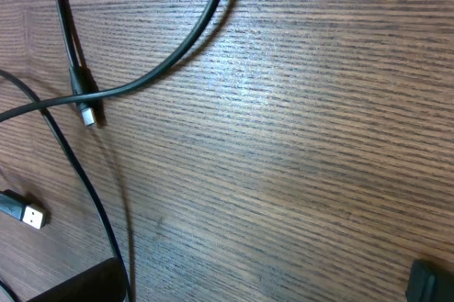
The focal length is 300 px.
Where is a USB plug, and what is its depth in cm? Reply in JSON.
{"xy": [14, 205], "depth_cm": 18.2}
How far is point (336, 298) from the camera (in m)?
0.111
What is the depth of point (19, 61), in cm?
16.9
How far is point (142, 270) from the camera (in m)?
0.155
